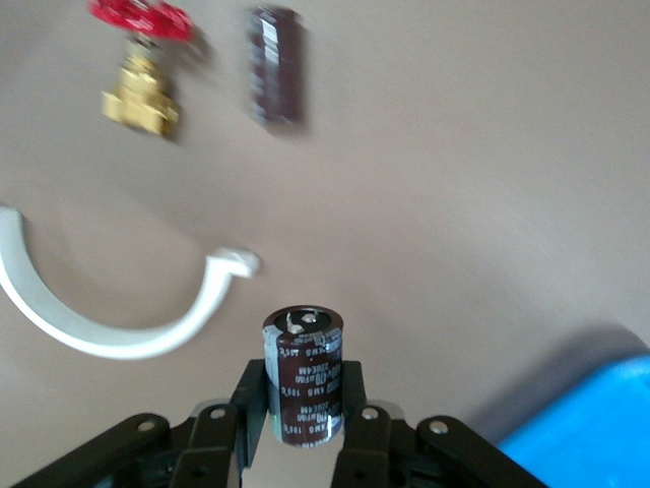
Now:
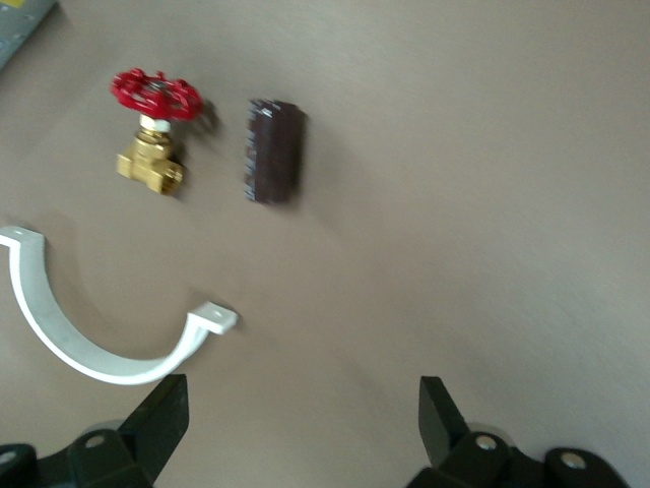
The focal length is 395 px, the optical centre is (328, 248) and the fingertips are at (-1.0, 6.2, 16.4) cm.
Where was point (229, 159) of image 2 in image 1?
[227, 88]
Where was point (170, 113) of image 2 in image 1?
[165, 31]
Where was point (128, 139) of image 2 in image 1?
[112, 76]
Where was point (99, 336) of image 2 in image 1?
[100, 312]
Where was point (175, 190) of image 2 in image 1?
[172, 131]
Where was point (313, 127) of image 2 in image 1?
[312, 38]
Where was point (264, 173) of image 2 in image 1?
[274, 88]
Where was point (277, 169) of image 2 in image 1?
[286, 83]
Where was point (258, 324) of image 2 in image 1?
[280, 264]
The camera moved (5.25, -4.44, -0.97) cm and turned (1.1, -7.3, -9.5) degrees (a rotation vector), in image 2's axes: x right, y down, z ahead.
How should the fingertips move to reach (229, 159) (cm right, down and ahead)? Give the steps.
Same point in image 1: (227, 88)
Lens distortion: small
With the camera's turn undone = (227, 88) rotated by (-1.1, 7.3, 9.5) degrees = (306, 90)
Parallax in x = 306 − 229 = 77 px
Pixels from centre = 306 − 328 = -22 px
Depth = (focal length × move right − pixels from centre × move ahead) ÷ parallax = (395 × 5.25 − (-22) × (-0.97)) ÷ 77 = (2073.75 − 21.34) ÷ 77 = 2052.41 ÷ 77 = 26.7 cm
Right of the camera = (x − centre x) × depth ÷ focal length = (229 − 328) × 26.7 ÷ 395 = -6.7 cm
Down from the camera = (y − centre y) × depth ÷ focal length = (159 − 248) × 26.7 ÷ 395 = -6.0 cm
Offset = (right, down, depth) − fingertips = (-6.7, -6.0, 26.7) − (-1.0, 6.2, 16.4) = (-5.7, -12.2, 10.3) cm
Between the fingers? no
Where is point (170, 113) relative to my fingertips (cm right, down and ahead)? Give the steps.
Same point in image 1: (165, 31)
Lens distortion: small
With the camera's turn undone = (165, 31) rotated by (-1.1, 7.3, 9.5) degrees = (257, 30)
Parallax in x = 257 − 170 = 87 px
Pixels from centre = 257 − 328 = -71 px
Depth = (focal length × move right − pixels from centre × move ahead) ÷ parallax = (395 × 5.25 − (-71) × (-0.97)) ÷ 87 = (2073.75 − 68.87) ÷ 87 = 2004.88 ÷ 87 = 23.0 cm
Right of the camera = (x − centre x) × depth ÷ focal length = (170 − 328) × 23.0 ÷ 395 = -9.2 cm
Down from the camera = (y − centre y) × depth ÷ focal length = (113 − 248) × 23.0 ÷ 395 = -7.9 cm
Offset = (right, down, depth) − fingertips = (-9.2, -7.9, 23.0) − (-1.0, 6.2, 16.4) = (-8.2, -14.1, 6.6) cm
Between the fingers? no
